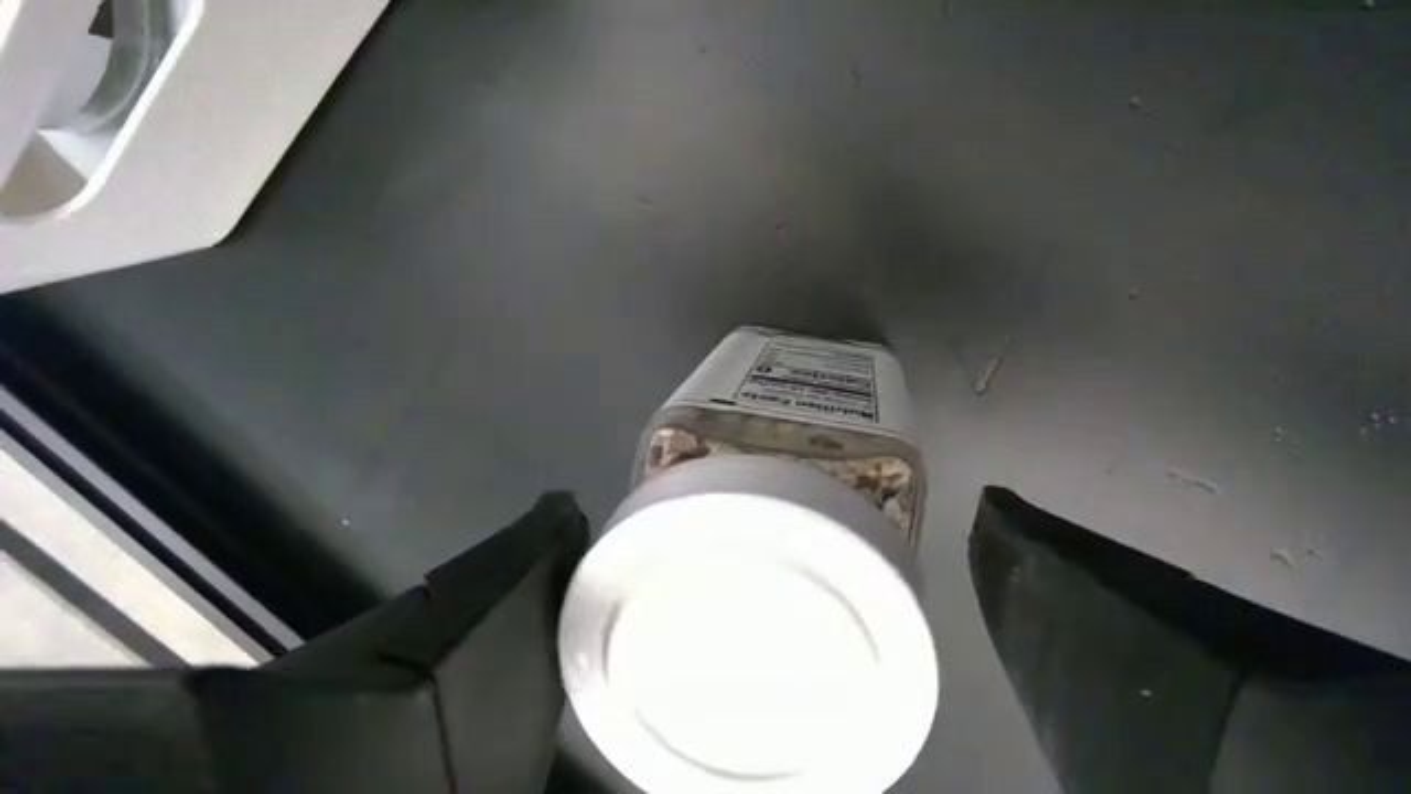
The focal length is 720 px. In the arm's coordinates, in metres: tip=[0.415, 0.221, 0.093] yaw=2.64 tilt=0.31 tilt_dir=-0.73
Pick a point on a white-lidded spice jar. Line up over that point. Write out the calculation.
White-lidded spice jar: at (750, 640)
Where the gripper would land: (778, 527)
Error right in the picture ≈ 0.004 m
Error up in the picture ≈ 0.002 m
Picture right, in the arm's axes = (cos(yaw), sin(yaw)) = (cos(2.64), sin(2.64)) = (-0.877, 0.481)
Picture up, in the arm's axes = (-sin(yaw), cos(yaw)) = (-0.481, -0.877)
Move = error right · picture right + error up · picture up = 0.004 · (-0.877, 0.481) + 0.002 · (-0.481, -0.877) = (-0.004, 0.000) m
Goal = tip + move = (0.415, 0.221) + (-0.004, 0.000) = (0.411, 0.221) m
Length of the move = √((-0.004)² + 0.000²) = 0.004 m
Already lined up (within 0.02 m)? 0.004 < 0.02, so yes
